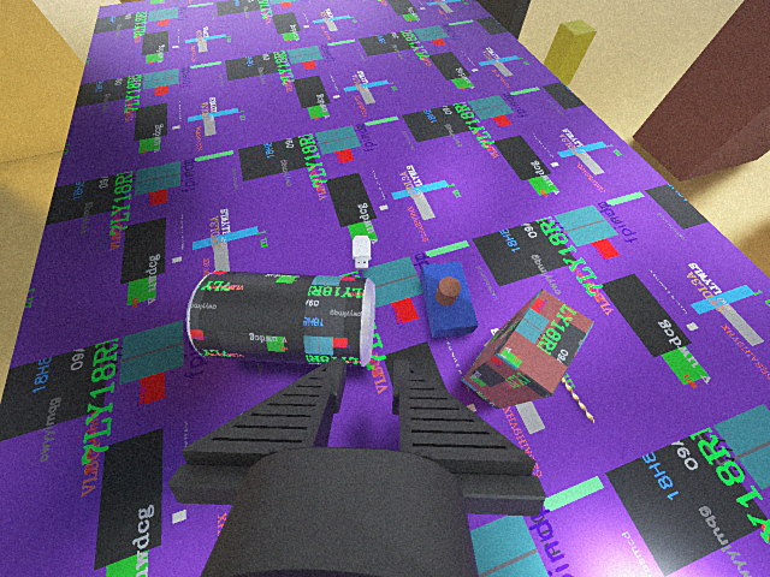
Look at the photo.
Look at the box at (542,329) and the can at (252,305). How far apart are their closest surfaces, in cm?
About 7.2 cm.
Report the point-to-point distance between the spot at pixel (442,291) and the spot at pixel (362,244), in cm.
About 9.6 cm.
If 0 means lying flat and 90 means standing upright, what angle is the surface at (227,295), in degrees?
About 3 deg.
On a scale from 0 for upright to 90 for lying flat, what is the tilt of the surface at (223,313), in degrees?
About 71 deg.
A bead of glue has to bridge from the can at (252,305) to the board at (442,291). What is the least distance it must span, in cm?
About 4.5 cm.
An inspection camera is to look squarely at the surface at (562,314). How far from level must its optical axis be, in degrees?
About 90 deg.
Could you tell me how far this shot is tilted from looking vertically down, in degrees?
About 27 deg.
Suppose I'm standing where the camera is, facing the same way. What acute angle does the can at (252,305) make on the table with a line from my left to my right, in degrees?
About 3 deg.
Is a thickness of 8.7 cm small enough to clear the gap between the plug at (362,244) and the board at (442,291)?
Nope.
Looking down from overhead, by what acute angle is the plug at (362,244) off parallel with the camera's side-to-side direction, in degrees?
About 87 deg.
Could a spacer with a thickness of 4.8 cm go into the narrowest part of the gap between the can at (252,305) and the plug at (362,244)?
Nope.
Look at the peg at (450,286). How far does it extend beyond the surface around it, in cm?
About 1.8 cm.
